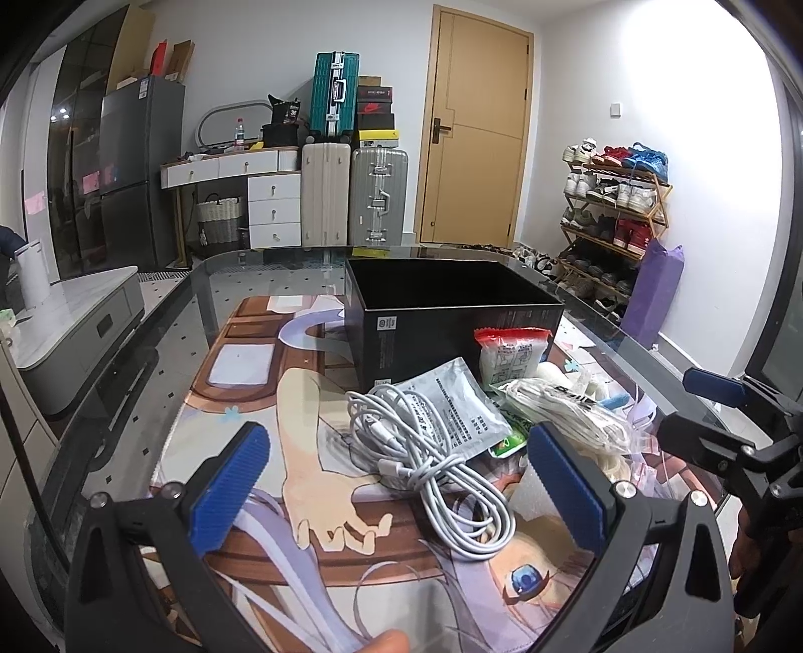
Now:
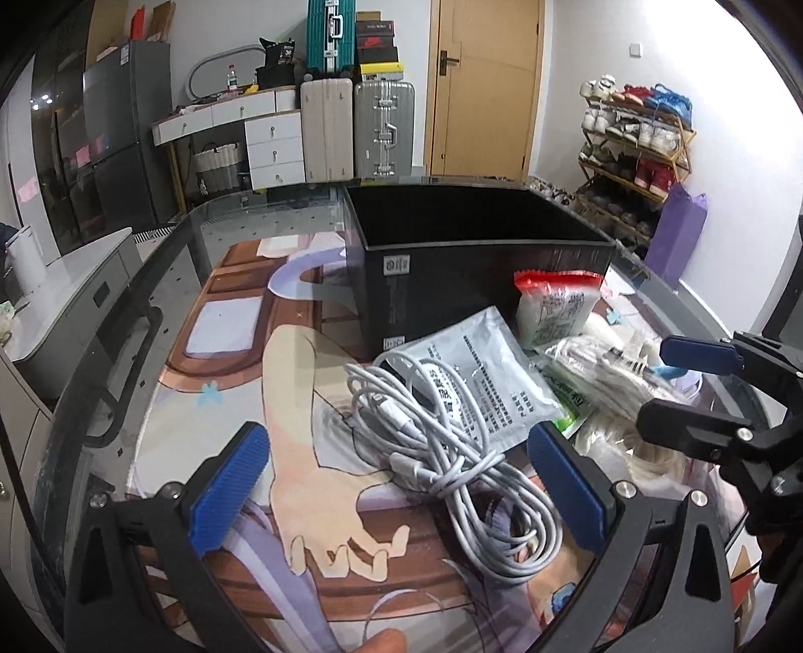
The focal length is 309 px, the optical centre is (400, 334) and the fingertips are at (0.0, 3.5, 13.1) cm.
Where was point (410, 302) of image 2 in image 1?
[396, 352]
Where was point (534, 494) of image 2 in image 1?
[491, 491]
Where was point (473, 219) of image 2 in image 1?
[450, 289]
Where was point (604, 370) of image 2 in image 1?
[546, 400]
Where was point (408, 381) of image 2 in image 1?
[393, 408]
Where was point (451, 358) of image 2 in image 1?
[427, 395]
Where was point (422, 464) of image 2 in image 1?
[403, 465]
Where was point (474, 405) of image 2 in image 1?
[443, 427]
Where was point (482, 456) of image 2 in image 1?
[446, 457]
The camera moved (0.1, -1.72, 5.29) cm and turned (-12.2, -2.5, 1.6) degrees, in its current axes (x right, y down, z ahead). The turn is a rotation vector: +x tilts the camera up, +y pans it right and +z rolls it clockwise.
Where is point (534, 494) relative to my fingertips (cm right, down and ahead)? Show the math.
Match in image 1: (491, 491)
Lens distortion: large, but it has little effect on this depth
Corrected for the turn = (491, 491) rotated by (12.2, 2.5, -1.6) degrees = (501, 414)
Shift in y = 414 - 494 = -80 px
Pixels from centre = 414 - 334 = 80 px
Depth = (focal length × move down - pixels from centre × move ahead) / shift = (309 × (-1.72) - 80 × 5.29) / (-80) = (-531.48 - 423.2) / (-80) = -954.68 / (-80) = 11.9 cm
Right of the camera ≈ 6.2 cm
Down from the camera ≈ 7.4 cm
Offset = (right, down, depth) - fingertips = (6.2, 7.4, 11.9) - (0.0, 3.5, 13.1) = (6.2, 3.9, -1.2) cm
Between the fingers? no
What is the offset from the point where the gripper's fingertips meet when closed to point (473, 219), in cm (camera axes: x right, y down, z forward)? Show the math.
Match in image 1: (450, 289)
Lens distortion: small
Corrected for the turn = (450, 289) rotated by (12.2, 2.5, -1.6) degrees = (465, 216)
Shift in x = 465 - 473 = -8 px, too small to triangulate
Depth ≈ 25.0 cm
Right of the camera ≈ 6.4 cm
Down from the camera ≈ -9.9 cm
Offset = (right, down, depth) - fingertips = (6.4, -9.9, 25.0) - (0.0, 3.5, 13.1) = (6.4, -13.4, 11.9) cm
Between the fingers? no
